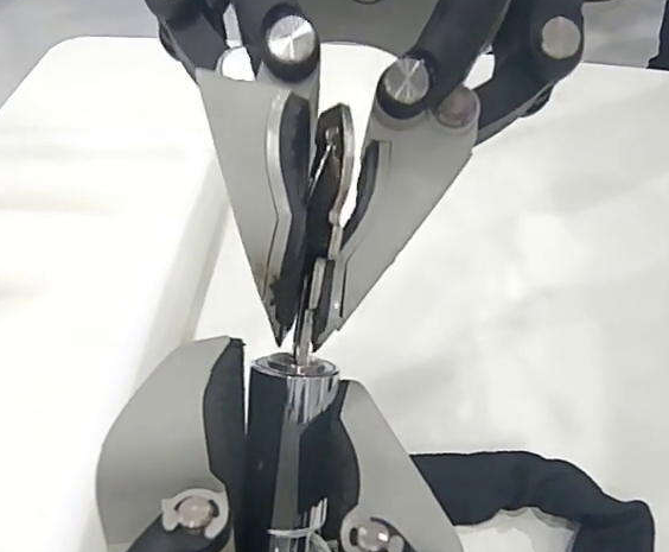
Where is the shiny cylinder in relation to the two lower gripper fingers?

The shiny cylinder is between the two lower gripper fingers.

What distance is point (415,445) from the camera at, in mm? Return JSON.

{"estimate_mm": 276}

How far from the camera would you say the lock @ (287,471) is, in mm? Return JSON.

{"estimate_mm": 110}

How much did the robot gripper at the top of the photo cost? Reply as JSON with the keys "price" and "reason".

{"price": null, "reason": "The photo can't show what the gripper cost."}

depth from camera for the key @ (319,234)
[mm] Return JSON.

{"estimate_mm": 113}

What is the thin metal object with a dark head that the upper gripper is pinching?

It looks like a key.

